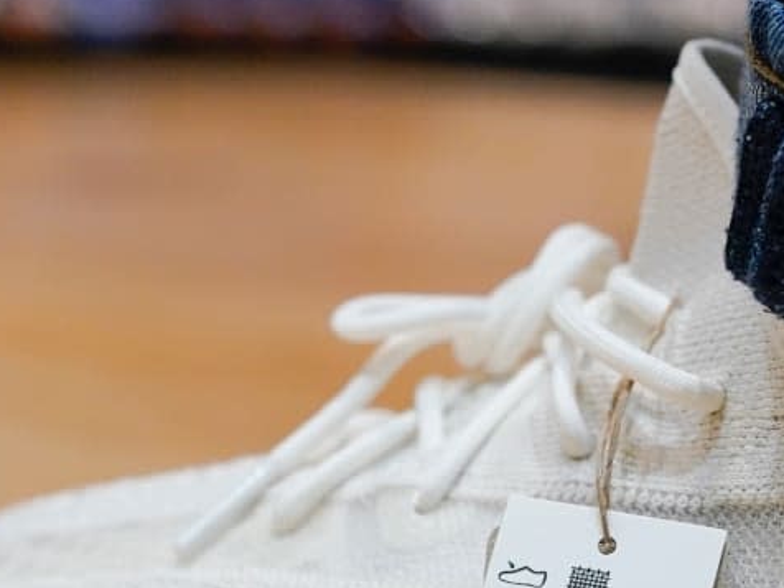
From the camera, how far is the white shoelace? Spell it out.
Sixty-seven centimetres.

